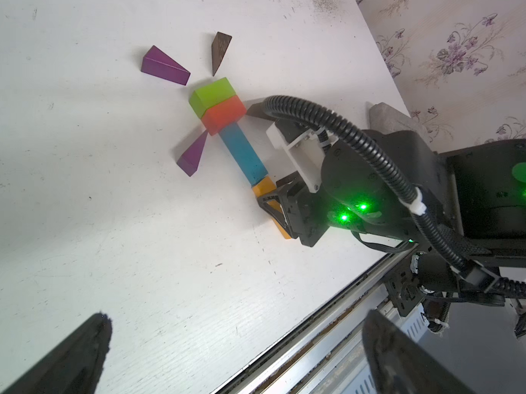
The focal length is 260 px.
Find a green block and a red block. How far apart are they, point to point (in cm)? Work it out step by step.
Green block: at (217, 92), depth: about 37.1 cm
Red block: at (224, 114), depth: about 36.6 cm
Gap across the image: about 3.3 cm
Depth gap = 37.1 - 36.6 = 0.5 cm
Distance = sqrt(gap across the image^2 + depth gap^2) = sqrt(3.3^2 + 0.5^2) = 3.3 cm
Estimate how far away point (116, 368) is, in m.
0.259
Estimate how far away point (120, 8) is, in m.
0.372
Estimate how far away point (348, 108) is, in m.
0.545
